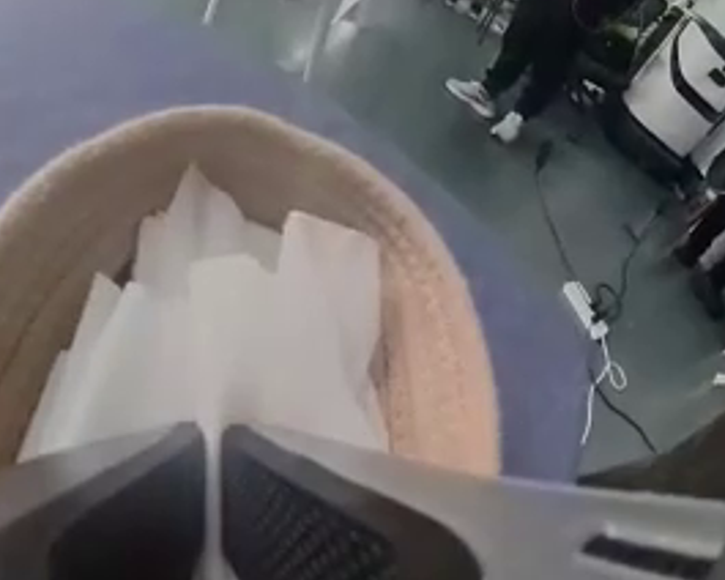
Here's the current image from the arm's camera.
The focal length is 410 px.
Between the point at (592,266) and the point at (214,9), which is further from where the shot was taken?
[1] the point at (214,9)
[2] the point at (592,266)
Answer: 2
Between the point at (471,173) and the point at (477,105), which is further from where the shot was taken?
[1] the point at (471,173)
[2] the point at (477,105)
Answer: 2
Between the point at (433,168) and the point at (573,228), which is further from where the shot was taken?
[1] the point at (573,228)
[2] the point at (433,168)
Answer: 1
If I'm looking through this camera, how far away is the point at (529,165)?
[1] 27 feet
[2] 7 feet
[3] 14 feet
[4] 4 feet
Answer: 2
